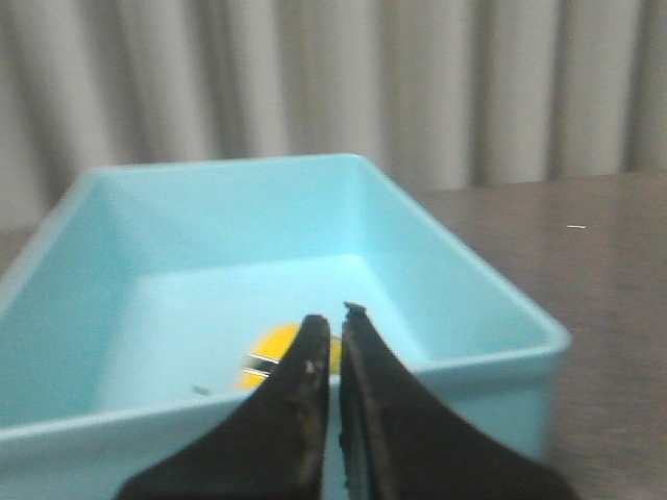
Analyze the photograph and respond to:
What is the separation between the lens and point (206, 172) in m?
0.429

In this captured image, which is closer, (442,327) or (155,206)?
(442,327)

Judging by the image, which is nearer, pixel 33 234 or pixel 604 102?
pixel 33 234

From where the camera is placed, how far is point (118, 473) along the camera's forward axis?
6.94 inches

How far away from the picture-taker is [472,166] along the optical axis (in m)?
0.698

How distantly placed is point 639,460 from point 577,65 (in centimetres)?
56.7

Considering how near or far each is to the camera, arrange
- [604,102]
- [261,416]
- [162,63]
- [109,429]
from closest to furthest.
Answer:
[261,416], [109,429], [162,63], [604,102]

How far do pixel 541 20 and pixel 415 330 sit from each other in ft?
1.583

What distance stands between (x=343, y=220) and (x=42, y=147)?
1.161 feet

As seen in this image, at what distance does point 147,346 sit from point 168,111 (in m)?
0.314

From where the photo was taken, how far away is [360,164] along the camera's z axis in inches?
17.76

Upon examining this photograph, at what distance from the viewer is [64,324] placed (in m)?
0.302

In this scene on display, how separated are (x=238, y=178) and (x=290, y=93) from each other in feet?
0.672

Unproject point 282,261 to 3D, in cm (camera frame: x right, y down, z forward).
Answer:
(-4.7, 3.0, 47.3)

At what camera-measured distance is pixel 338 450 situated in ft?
0.630

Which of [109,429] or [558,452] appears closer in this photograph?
[109,429]

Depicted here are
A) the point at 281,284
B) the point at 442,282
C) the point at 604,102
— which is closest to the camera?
the point at 442,282

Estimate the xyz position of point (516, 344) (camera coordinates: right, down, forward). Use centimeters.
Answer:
(8.4, 5.3, 23.7)

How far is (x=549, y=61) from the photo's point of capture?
2.171 feet

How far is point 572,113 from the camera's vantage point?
719 mm

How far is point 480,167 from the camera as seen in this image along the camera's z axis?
0.710m

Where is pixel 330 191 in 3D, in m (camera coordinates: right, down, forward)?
(-0.003, -0.034, 0.456)

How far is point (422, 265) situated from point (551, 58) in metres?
0.458
